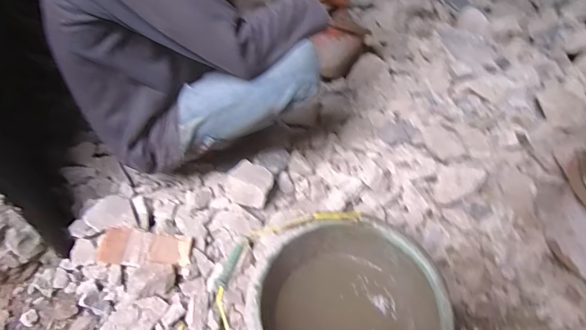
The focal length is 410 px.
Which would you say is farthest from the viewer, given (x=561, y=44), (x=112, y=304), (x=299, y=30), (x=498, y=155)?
(x=561, y=44)

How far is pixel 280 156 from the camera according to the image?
1.013 meters

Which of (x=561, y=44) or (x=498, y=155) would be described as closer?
(x=498, y=155)

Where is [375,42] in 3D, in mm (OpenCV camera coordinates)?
(297, -443, 1470)

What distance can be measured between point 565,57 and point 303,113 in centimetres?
91.2

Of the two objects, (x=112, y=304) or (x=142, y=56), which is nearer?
(x=142, y=56)

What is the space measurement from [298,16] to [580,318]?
763 mm

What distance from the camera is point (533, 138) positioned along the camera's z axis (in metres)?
1.086

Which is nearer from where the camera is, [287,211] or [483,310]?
[483,310]

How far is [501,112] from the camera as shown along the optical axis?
3.628 ft

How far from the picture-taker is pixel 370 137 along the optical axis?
108.4 centimetres

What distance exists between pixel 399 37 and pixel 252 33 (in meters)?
0.893

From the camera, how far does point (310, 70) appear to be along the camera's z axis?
765 millimetres

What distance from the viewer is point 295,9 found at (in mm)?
748

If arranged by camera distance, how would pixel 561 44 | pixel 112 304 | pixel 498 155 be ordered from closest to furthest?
pixel 112 304 < pixel 498 155 < pixel 561 44

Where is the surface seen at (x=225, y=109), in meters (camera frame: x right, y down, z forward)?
(-0.127, -0.105, 0.767)

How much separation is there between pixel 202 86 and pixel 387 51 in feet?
2.631

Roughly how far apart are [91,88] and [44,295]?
16.88 inches

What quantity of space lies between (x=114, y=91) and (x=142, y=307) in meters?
0.410

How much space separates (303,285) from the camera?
27.15 inches

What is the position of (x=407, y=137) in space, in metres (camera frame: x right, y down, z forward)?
(0.297, -0.071, 1.057)

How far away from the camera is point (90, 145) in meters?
1.136

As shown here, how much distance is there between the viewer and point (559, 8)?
1.656m
